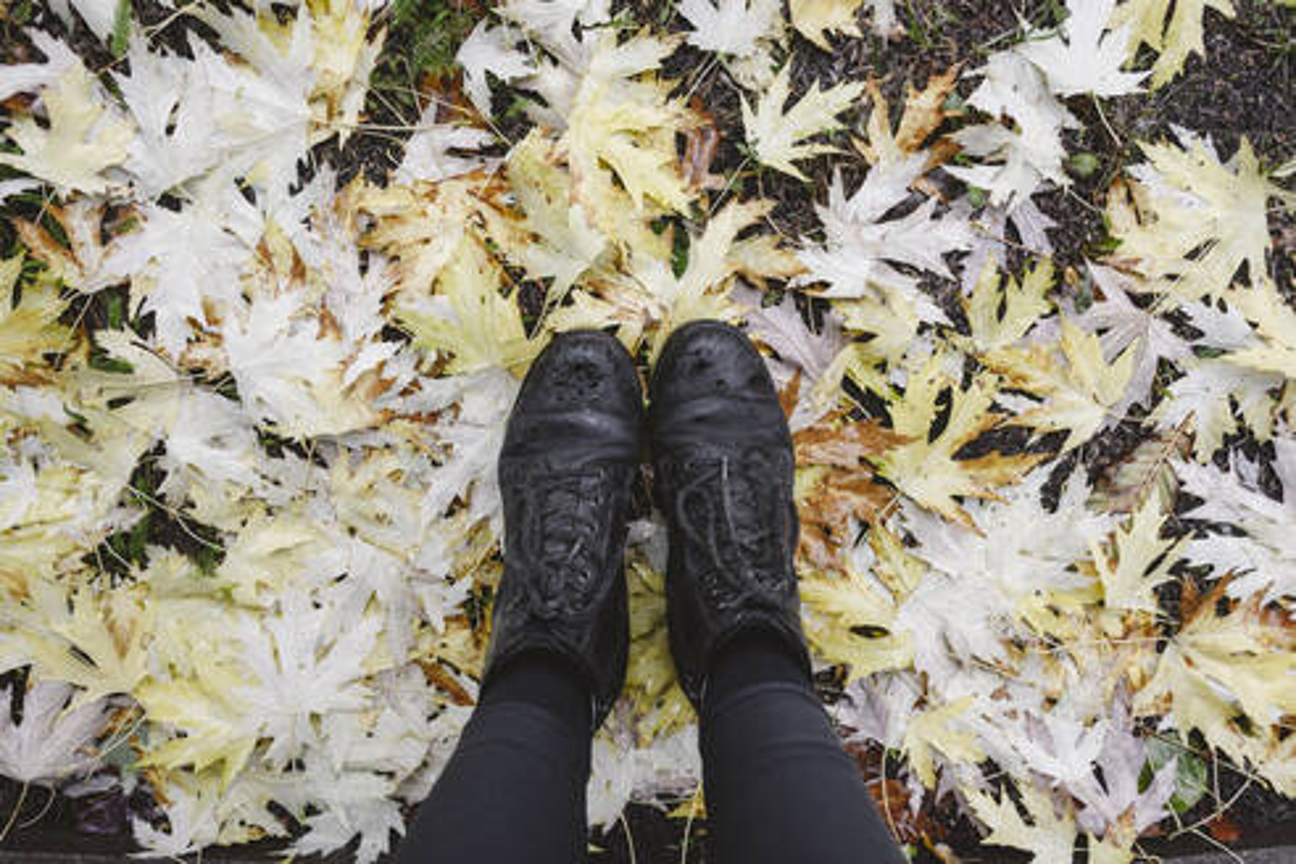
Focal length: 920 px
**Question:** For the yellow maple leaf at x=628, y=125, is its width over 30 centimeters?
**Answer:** No

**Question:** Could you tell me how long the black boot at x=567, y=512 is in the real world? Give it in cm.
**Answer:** 25.9 centimeters

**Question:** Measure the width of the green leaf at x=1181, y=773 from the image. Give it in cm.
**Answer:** 4.7 centimeters

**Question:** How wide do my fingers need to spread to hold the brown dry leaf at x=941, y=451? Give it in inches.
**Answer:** 4.4 inches

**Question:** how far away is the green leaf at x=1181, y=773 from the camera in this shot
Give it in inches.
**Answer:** 25.0 inches

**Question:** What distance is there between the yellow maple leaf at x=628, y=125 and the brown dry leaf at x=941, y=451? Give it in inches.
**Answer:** 11.7 inches

